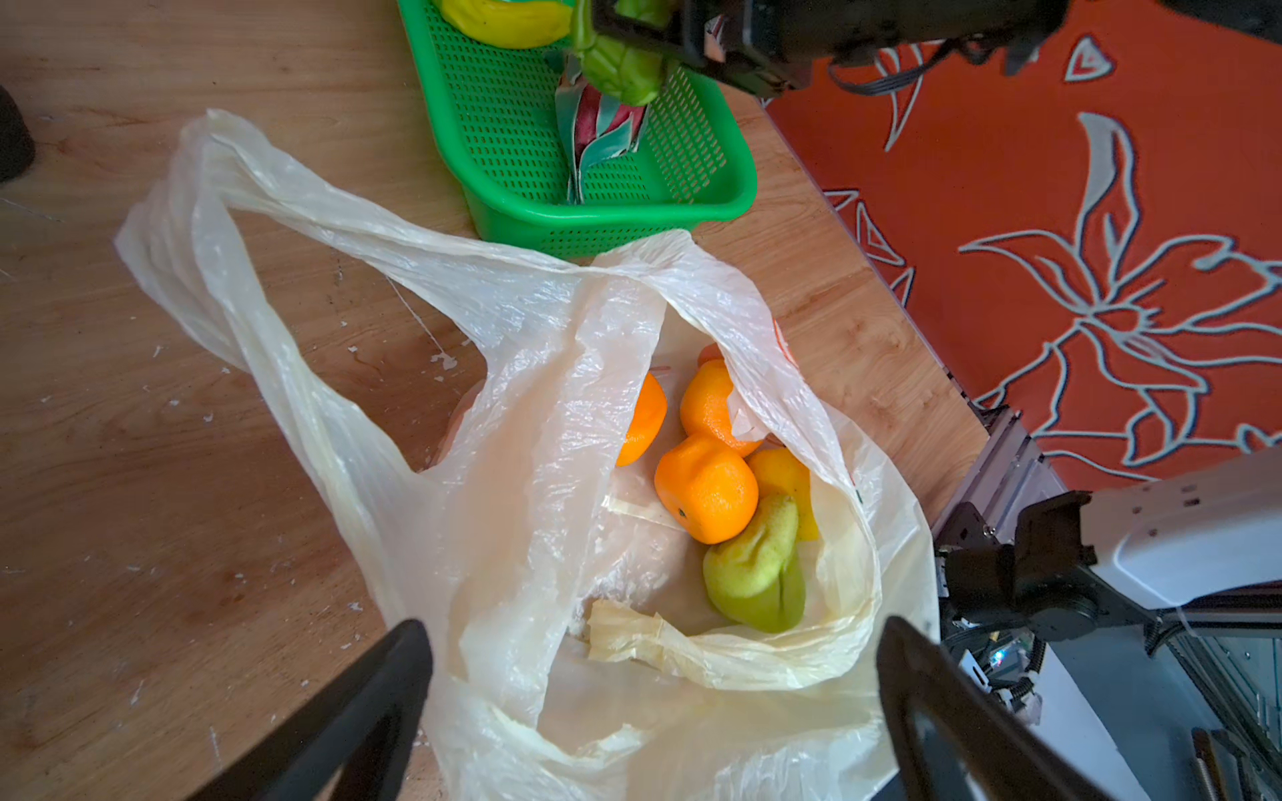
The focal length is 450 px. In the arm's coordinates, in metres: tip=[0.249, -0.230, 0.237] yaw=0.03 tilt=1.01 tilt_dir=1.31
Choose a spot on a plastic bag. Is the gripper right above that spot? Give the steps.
Plastic bag: at (527, 451)
Spot straight below the gripper: (537, 643)
Error right in the image ≈ -0.014 m
Error up in the image ≈ 0.069 m
Image right, in the arm's axes = (cos(yaw), sin(yaw)) = (cos(0.03), sin(0.03)) = (1.000, 0.030)
Image up, in the arm's axes = (-sin(yaw), cos(yaw)) = (-0.030, 1.000)
Move = error right × image right + error up × image up = -0.014 × (1.000, 0.030) + 0.069 × (-0.030, 1.000) = (-0.016, 0.069) m
Goal = tip + move = (0.249, -0.230) + (-0.016, 0.069) = (0.233, -0.161) m
Length of the move = √((-0.016)² + 0.069²) = 0.071 m
Lined up (within 0.02 m)? 0.071 ≥ 0.02, so no
